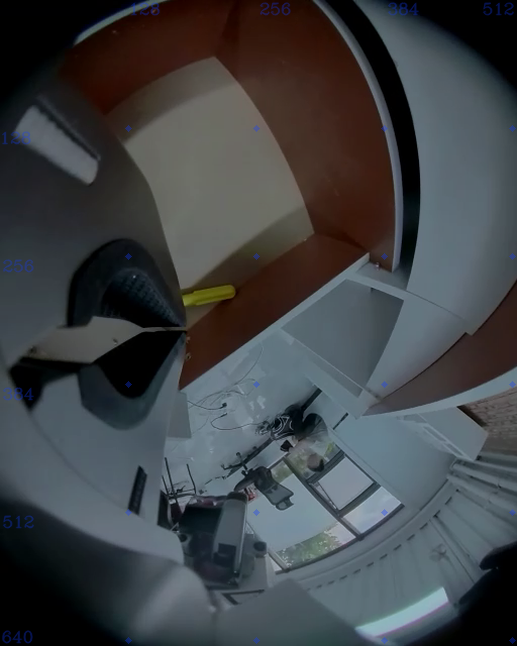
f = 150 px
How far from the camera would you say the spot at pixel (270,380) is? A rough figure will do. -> around 1.4 m
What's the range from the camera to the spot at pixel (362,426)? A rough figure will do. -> around 1.8 m
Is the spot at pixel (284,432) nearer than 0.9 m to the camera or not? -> nope
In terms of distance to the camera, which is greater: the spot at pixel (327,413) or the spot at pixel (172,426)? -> the spot at pixel (327,413)
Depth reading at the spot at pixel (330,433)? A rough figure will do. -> around 1.9 m
